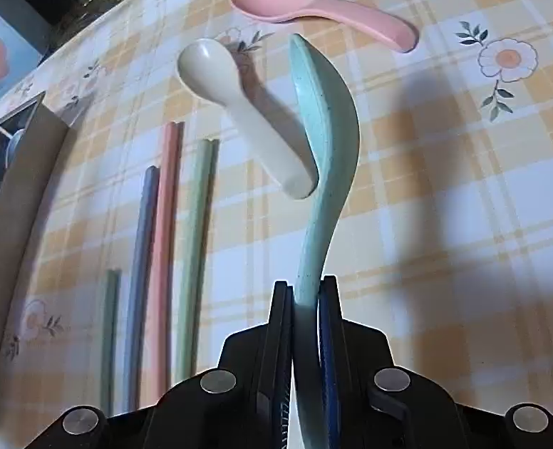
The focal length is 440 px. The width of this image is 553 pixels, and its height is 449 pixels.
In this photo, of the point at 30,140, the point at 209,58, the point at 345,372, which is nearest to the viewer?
the point at 345,372

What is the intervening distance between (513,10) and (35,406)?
35.4 cm

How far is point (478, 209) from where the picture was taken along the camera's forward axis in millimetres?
157

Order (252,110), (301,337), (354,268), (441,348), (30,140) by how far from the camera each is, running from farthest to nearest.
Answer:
(30,140) → (252,110) → (354,268) → (441,348) → (301,337)

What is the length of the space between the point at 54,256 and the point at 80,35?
317 mm

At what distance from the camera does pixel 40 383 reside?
0.228m

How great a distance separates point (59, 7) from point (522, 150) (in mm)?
742

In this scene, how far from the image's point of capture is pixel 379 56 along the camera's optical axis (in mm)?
217

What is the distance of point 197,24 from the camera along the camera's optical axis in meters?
0.326

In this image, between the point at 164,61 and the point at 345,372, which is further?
the point at 164,61

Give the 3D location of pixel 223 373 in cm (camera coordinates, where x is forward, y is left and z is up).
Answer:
(8.3, 1.1, -2.9)

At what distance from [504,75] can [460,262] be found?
9.4cm

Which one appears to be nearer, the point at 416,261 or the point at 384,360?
the point at 384,360

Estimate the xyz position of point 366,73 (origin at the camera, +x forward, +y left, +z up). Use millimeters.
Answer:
(216, -47, 78)

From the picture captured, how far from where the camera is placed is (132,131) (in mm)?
293

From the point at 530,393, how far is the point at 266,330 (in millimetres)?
93

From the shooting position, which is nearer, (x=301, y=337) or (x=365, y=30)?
(x=301, y=337)

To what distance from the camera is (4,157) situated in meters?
0.366

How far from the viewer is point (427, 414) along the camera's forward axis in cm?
7.0

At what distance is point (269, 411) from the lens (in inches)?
2.99

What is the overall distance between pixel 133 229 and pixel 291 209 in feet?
0.332

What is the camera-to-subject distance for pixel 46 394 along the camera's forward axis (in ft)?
0.729

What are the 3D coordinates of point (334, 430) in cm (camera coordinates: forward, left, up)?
(7.3, -1.0, -3.7)
